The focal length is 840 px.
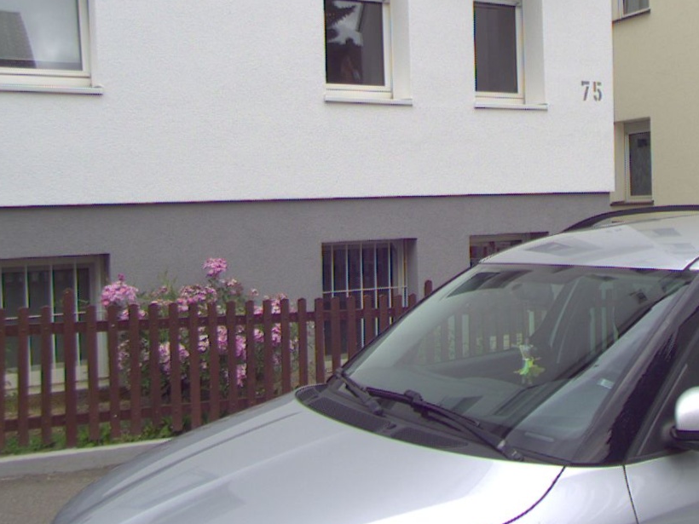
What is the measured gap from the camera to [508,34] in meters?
8.99

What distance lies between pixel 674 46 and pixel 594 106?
5.94 metres

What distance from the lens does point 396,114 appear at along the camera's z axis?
7785 mm

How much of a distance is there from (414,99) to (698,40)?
25.3 ft

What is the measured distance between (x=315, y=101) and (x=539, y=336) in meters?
4.38

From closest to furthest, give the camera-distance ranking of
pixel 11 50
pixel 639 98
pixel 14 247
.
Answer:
pixel 14 247 < pixel 11 50 < pixel 639 98

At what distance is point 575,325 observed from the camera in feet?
11.8

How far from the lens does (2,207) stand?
21.3 feet

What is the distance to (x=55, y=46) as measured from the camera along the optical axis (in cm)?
724

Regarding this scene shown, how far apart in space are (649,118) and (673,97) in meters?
0.61

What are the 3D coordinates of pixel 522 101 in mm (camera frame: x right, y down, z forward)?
(1779, -1572, 8396)

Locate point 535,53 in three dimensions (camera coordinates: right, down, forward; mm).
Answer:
(1951, -2087, 8522)

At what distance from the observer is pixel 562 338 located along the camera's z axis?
3.63 metres

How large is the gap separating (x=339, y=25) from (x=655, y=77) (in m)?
5.60

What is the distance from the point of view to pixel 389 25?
26.1 ft

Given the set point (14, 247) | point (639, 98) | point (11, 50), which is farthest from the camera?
point (639, 98)

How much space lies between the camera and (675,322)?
2109 millimetres

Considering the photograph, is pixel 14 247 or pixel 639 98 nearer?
pixel 14 247

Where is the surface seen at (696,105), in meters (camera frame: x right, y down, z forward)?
(5.74, -2.48, 13.35)

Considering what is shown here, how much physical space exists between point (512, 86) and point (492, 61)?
4.90 feet

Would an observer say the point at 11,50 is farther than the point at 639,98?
No

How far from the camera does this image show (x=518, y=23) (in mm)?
8766
